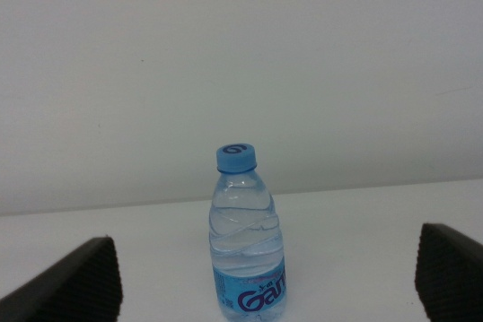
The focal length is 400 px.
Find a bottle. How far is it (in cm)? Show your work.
Pixel: (247, 247)
Edge pixels: (209, 236), (280, 231)
Apparent span = sqrt((280 - 209)^2 + (236 - 231)^2) = 71 px
Real span ≈ 6.0 cm
Distance from the camera = focal length * real span / apparent span = 400 * 6.0 / 71 = 33.8 cm
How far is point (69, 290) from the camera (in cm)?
9.2
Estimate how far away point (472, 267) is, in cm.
9.1
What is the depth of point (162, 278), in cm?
44.3
